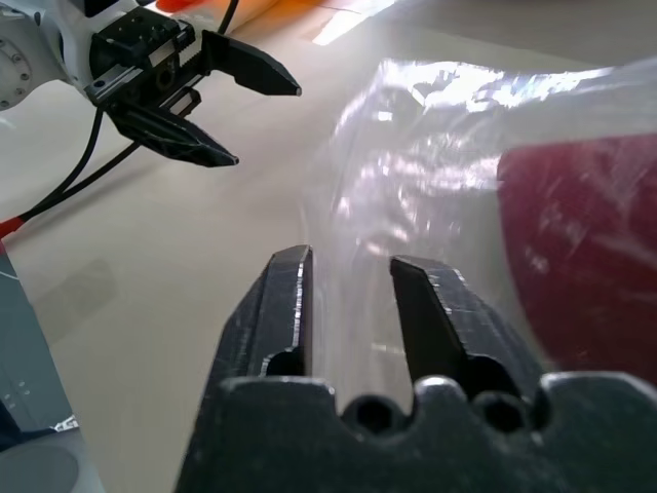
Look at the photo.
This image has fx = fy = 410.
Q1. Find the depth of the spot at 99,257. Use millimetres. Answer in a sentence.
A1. Relative to the camera, the spot at 99,257 sits at a depth of 255 mm.

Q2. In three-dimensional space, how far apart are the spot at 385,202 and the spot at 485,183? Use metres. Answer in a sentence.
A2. The vector from the spot at 385,202 to the spot at 485,183 has a length of 0.046 m.

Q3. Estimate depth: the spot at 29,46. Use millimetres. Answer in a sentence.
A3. Measured from the camera, the spot at 29,46 is 230 mm away.

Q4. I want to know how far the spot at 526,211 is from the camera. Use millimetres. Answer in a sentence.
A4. The spot at 526,211 sits 147 mm from the camera.

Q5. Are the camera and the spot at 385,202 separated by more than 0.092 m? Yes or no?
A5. yes

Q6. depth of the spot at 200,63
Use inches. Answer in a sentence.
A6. The depth of the spot at 200,63 is 10.1 in.

